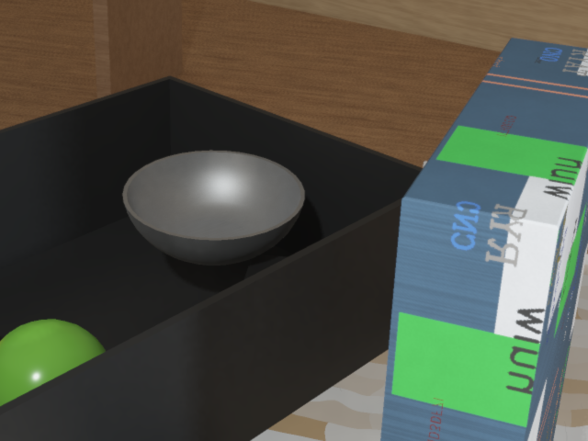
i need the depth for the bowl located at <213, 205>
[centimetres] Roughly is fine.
88 cm
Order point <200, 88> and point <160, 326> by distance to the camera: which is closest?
Point <160, 326>
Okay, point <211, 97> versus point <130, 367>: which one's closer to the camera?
Point <130, 367>
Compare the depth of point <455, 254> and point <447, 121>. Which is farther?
Point <447, 121>
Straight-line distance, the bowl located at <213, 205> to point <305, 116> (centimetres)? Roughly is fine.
204 cm
